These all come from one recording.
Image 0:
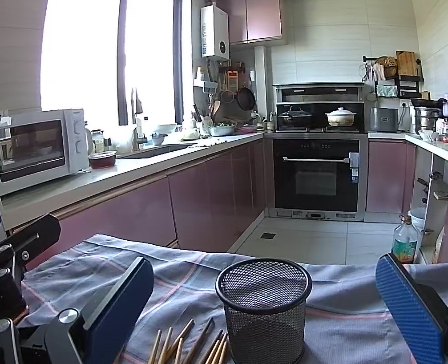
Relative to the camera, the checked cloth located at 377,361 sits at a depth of 0.20 meters.
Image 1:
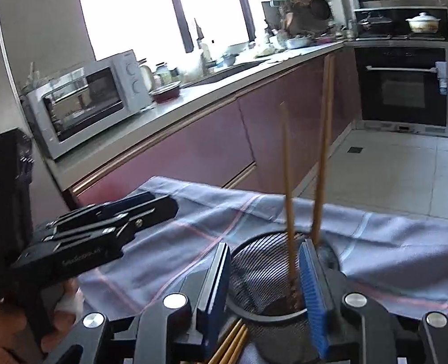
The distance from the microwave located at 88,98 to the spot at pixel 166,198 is 0.82 meters.
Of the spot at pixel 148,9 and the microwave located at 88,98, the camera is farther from the spot at pixel 148,9.
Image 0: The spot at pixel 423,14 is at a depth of 1.65 meters.
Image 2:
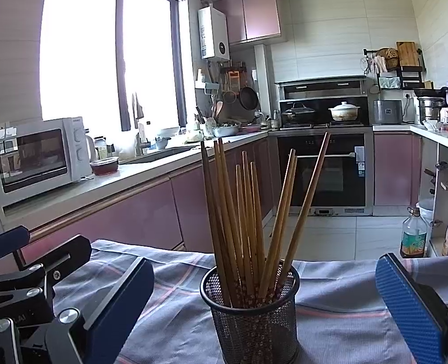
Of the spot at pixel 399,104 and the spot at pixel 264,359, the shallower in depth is the spot at pixel 264,359.
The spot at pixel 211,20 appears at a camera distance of 2.29 meters.
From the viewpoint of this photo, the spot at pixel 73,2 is 1.25 meters away.
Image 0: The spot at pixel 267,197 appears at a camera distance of 2.51 meters.
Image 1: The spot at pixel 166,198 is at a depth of 0.21 meters.
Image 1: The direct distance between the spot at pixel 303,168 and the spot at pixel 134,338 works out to 1.63 meters.
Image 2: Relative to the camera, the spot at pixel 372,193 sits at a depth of 2.08 meters.
